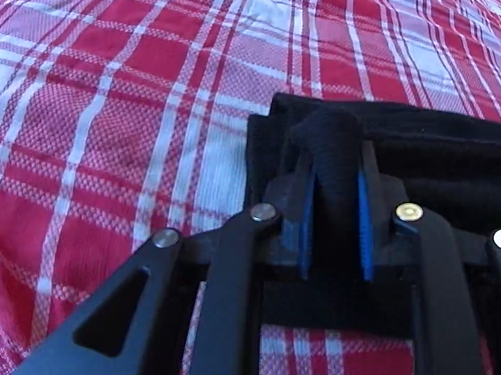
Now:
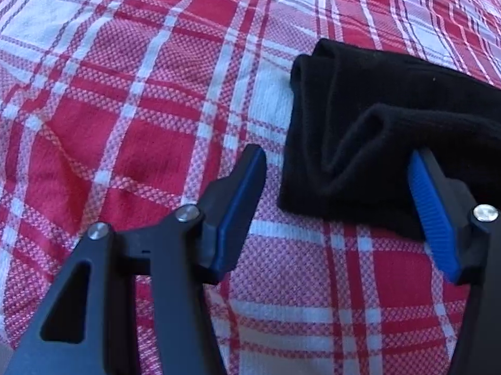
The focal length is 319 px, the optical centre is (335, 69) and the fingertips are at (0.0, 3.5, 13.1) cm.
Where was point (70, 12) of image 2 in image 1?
[2, 79]
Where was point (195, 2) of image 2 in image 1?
[138, 51]
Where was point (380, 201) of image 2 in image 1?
[351, 298]
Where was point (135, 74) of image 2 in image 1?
[66, 159]
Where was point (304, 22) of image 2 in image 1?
[273, 58]
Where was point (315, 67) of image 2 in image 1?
[265, 130]
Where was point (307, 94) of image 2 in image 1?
[254, 168]
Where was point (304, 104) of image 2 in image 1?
[252, 180]
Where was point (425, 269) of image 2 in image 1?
[405, 366]
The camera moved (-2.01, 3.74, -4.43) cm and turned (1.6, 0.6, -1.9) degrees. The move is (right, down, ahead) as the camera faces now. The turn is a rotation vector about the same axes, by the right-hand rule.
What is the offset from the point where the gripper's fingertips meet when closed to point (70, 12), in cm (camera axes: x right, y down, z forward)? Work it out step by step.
In image 1: (2, 79)
Lens distortion: too large to triangulate
Depth ≈ 14.4 cm
Right of the camera ≈ -16.4 cm
Down from the camera ≈ -3.5 cm
Offset = (right, down, depth) − fingertips = (-16.4, -3.5, 14.4) − (0.0, 3.5, 13.1) = (-16.4, -7.0, 1.3) cm
Would the fingertips close on that exact spot? no
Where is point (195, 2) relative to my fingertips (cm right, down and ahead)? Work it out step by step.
In image 1: (138, 51)
Lens distortion: too large to triangulate
Depth ≈ 21.1 cm
Right of the camera ≈ -10.1 cm
Down from the camera ≈ -4.8 cm
Offset = (right, down, depth) − fingertips = (-10.1, -4.8, 21.1) − (0.0, 3.5, 13.1) = (-10.1, -8.3, 8.0) cm
Would the fingertips close on that exact spot? no
